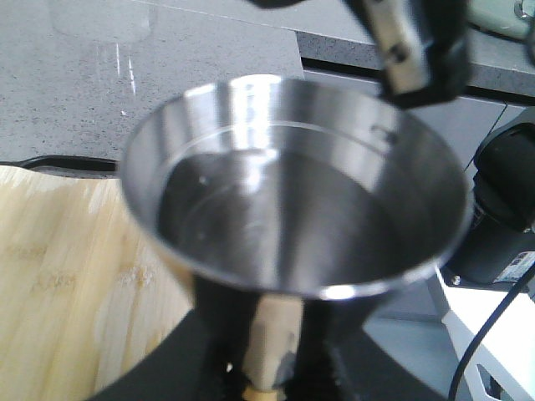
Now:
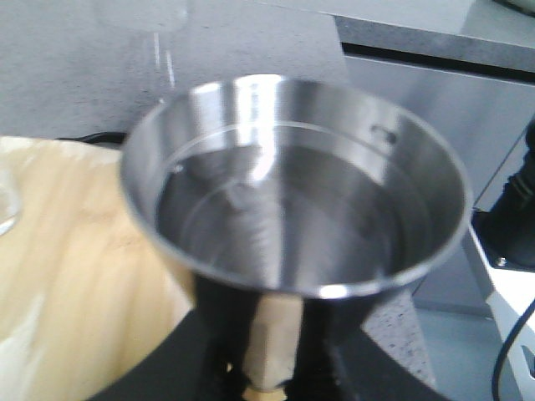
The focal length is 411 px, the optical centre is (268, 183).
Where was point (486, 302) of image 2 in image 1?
[442, 320]
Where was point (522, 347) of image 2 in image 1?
[478, 365]
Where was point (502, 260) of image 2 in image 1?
[457, 278]
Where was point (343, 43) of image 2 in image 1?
[303, 58]
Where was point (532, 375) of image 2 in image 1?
[487, 392]
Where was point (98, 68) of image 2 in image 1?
[42, 84]
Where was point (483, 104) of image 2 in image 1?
[441, 119]
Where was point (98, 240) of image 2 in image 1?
[24, 279]
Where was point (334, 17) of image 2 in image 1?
[296, 33]
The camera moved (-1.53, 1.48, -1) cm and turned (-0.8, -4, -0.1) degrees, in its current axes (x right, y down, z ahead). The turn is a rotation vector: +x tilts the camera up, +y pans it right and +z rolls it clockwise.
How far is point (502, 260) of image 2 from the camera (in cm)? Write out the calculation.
In image 1: (457, 278)
Lens distortion: small
Without the rotation = (457, 278) rotated by (0.8, 4, 0.1) degrees = (492, 276)
Disparity in y = 276 − 260 = 16 px
Pixels from centre = 276 − 183 = 93 px
Depth = (focal length × move down − pixels from centre × move ahead) ÷ disparity = (411 × 1.48 − 93 × (-1)) ÷ 16 = (608.28 − (-93)) ÷ 16 = 701.28 ÷ 16 = 43.8 cm
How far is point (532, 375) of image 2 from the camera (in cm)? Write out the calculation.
In image 1: (487, 392)
Lens distortion: small
Without the rotation = (487, 392) rotated by (0.8, 4, 0.1) degrees = (523, 394)
Disparity in y = 394 − 375 = 19 px
Pixels from centre = 394 − 183 = 211 px
Depth = (focal length × move down − pixels from centre × move ahead) ÷ disparity = (411 × 1.48 − 211 × (-1)) ÷ 19 = (608.28 − (-211)) ÷ 19 = 819.28 ÷ 19 = 43.1 cm
